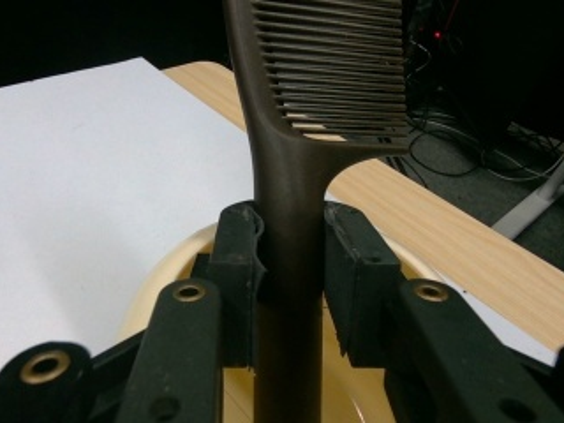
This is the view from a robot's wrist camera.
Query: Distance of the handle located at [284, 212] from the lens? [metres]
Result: It's 0.095 m away.
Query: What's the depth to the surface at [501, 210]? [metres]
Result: Its depth is about 1.366 m.
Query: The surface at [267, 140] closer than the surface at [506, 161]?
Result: yes
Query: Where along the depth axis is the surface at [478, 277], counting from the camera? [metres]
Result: Close to 0.274 m.
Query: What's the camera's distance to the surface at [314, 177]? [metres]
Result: Approximately 0.094 m.
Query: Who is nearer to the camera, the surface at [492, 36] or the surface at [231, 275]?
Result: Going with the surface at [231, 275].
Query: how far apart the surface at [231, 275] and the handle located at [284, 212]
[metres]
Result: About 0.027 m.
